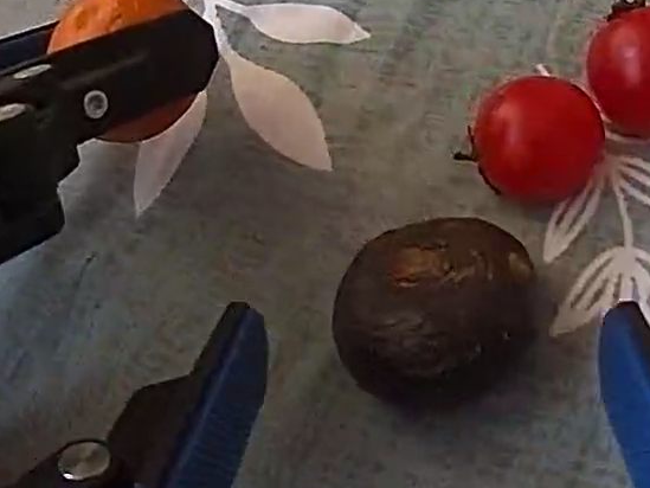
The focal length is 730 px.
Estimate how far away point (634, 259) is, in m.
0.148
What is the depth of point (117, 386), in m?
0.147
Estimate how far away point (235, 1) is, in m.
0.217
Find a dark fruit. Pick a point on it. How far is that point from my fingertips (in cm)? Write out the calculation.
Where the fingertips would meet: at (431, 338), depth: about 12.9 cm
Dark fruit: at (431, 320), depth: about 12.2 cm
Ahead = object depth - fingertip depth = 12.2 - 12.9 = -0.7 cm
Right of the fingertips: about 0.0 cm
Down from the fingertips: about -0.5 cm
Distance = sqrt(ahead^2 + right^2 + down^2) = sqrt((-0.7)^2 + 0.0^2 + (-0.5)^2) = 0.9 cm
